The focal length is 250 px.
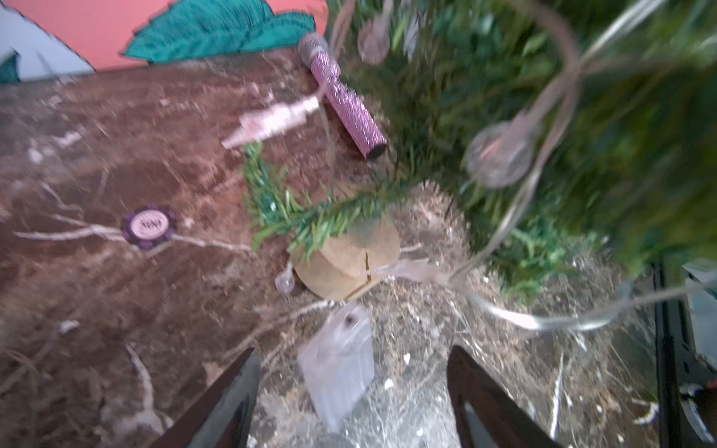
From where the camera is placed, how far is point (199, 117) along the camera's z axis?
1.009 feet

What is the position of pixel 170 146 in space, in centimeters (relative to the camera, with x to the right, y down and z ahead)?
(-19.8, -7.3, 27.4)

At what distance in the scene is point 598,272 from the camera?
1.277ft

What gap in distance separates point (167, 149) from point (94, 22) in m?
0.18

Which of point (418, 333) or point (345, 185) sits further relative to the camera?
point (345, 185)

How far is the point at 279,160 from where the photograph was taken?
1.021ft

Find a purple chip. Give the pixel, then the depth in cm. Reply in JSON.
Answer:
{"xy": [149, 226], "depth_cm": 22.3}

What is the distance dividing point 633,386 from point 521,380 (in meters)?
0.17

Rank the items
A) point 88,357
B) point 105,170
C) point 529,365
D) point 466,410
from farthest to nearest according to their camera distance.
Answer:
point 529,365, point 105,170, point 88,357, point 466,410

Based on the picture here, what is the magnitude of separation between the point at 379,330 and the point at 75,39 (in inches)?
18.22

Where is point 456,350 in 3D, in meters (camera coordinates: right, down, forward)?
(0.038, 0.046, 0.092)

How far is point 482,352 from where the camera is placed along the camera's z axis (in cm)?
26.0

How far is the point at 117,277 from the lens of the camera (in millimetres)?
197

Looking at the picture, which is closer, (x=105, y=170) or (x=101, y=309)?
(x=101, y=309)

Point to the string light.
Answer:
[559,89]

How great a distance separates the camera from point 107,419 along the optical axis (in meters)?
0.16

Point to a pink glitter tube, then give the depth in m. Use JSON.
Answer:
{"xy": [345, 105], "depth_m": 0.366}

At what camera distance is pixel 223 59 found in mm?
381

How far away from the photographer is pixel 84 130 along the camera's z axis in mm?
253

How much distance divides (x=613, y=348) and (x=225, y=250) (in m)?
0.47
